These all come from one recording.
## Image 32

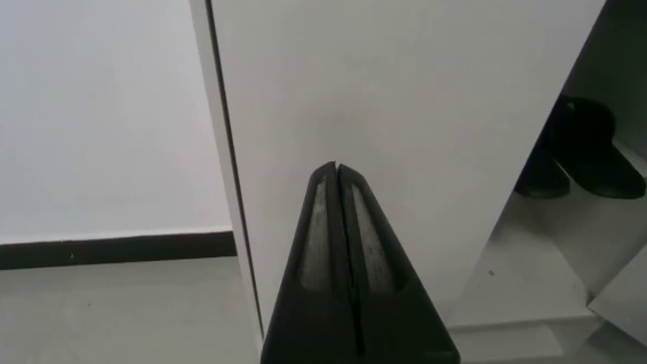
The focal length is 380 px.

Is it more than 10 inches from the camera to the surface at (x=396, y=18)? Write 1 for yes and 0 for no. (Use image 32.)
0

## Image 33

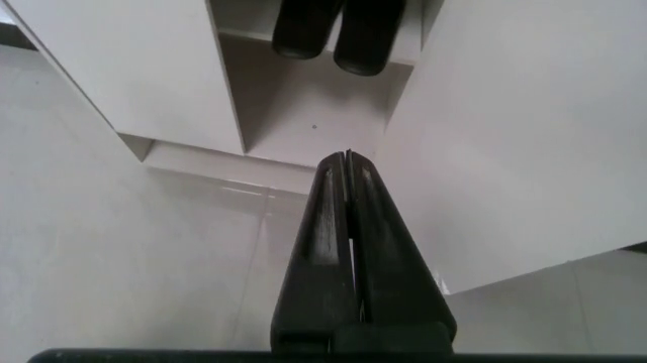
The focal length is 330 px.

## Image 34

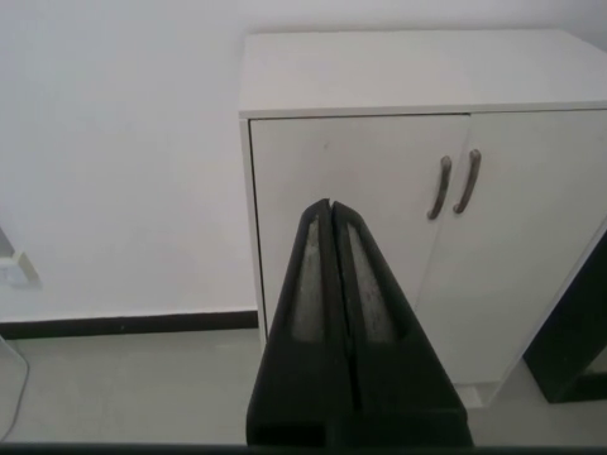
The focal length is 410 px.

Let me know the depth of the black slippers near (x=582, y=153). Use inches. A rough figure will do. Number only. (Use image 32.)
16

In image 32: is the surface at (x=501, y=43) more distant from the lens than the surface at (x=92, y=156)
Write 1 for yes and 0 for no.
0

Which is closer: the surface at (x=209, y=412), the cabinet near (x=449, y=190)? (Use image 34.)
cabinet near (x=449, y=190)

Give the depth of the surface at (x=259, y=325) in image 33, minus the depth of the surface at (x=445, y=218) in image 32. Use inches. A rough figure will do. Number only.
12

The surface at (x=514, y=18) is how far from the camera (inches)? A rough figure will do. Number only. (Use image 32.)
8

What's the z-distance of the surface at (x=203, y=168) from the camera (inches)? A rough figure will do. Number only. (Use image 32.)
22

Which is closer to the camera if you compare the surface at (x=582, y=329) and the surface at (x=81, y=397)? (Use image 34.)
surface at (x=582, y=329)

